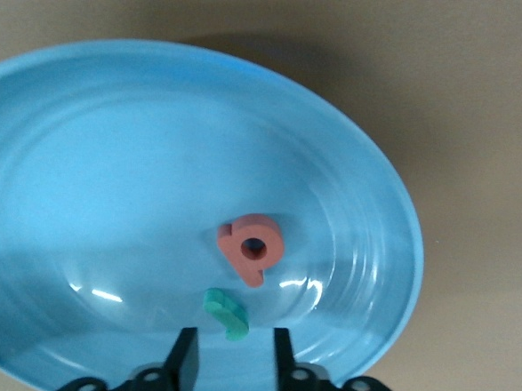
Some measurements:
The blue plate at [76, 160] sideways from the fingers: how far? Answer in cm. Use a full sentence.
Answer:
The lateral offset of the blue plate at [76, 160] from the gripper fingertips is 5.5 cm left.
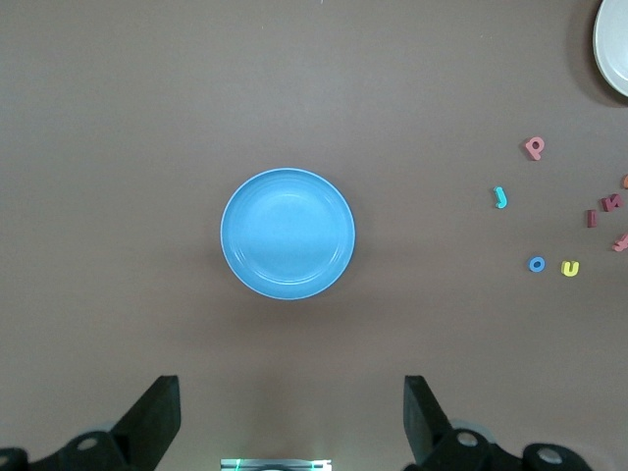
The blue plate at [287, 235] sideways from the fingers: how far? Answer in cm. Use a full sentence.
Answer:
The lateral offset of the blue plate at [287, 235] from the gripper fingertips is 3.6 cm left.
